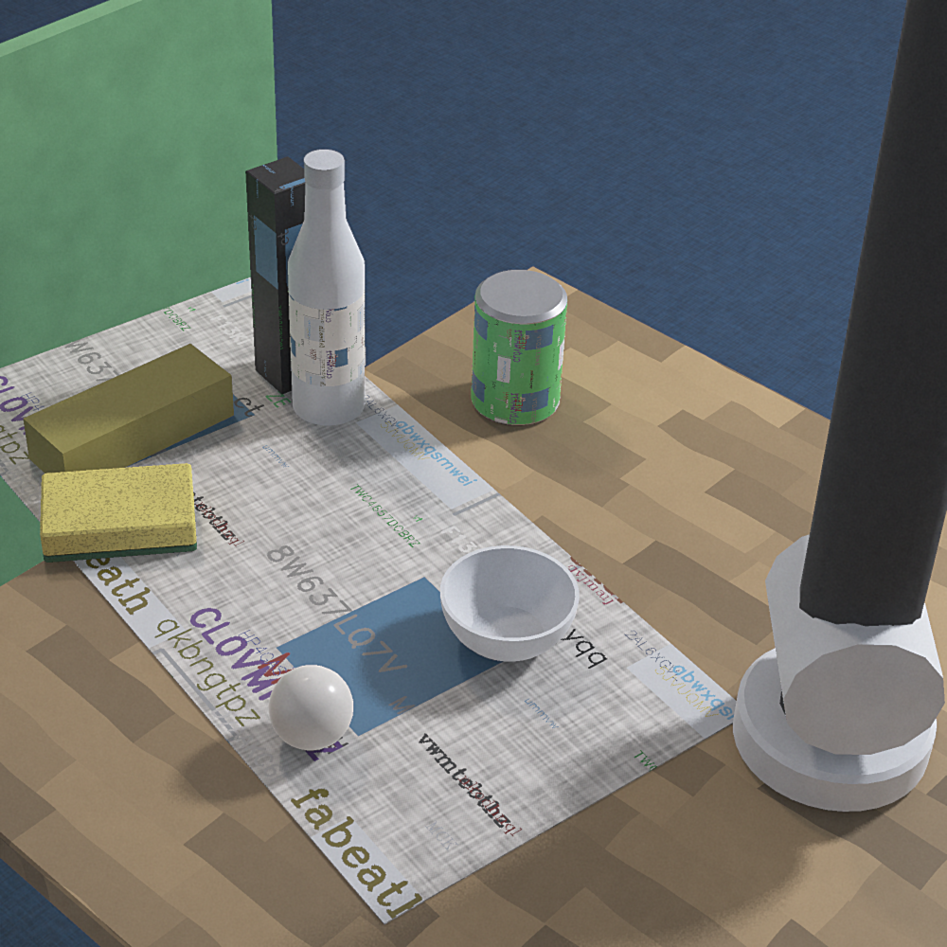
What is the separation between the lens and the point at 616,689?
1342mm

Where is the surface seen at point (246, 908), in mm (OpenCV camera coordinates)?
(-141, 271, 1188)

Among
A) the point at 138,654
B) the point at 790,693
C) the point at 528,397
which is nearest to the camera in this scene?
the point at 790,693

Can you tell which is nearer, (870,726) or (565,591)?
(870,726)

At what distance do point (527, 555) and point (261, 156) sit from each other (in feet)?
2.375

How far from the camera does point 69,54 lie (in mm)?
1694

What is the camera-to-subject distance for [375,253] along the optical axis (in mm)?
2874

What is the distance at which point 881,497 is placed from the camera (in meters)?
1.125

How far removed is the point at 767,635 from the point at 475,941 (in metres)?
0.348

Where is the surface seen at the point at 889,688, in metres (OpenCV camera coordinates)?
(0.262, 0.135, 1.201)

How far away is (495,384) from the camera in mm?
1546

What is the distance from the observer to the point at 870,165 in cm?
312.5

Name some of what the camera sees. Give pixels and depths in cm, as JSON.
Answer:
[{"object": "can", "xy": [518, 347], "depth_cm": 151.7}, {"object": "sponge", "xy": [117, 512], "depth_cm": 142.7}]

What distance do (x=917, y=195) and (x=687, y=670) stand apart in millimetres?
465

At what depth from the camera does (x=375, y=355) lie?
2673mm

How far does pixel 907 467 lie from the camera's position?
3.636 ft

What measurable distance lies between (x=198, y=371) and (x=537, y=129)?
173.9cm

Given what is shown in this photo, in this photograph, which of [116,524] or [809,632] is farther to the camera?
[116,524]
